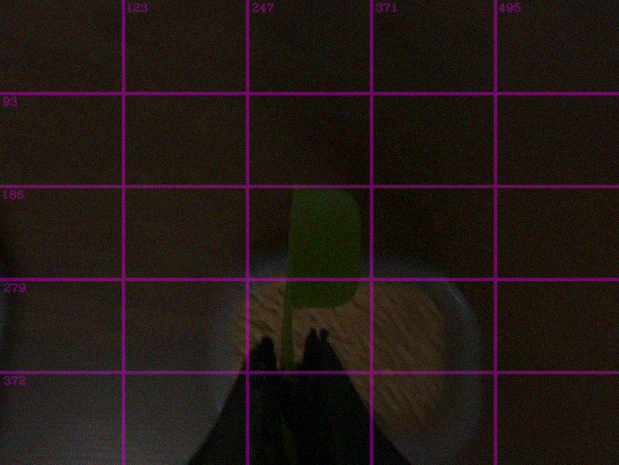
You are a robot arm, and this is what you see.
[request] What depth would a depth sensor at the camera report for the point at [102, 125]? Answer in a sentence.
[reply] The point at [102, 125] sits 313 mm from the camera.
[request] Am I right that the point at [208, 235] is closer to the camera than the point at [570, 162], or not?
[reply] Yes
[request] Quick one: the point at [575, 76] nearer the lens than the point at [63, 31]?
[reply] No
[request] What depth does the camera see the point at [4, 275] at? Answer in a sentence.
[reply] The distance from the camera to the point at [4, 275] is 282 mm.
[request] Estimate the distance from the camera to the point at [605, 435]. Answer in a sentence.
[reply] The camera depth at the point at [605, 435] is 352 mm.
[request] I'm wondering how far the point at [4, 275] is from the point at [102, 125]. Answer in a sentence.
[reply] The actual distance between the point at [102, 125] and the point at [4, 275] is close to 131 mm.
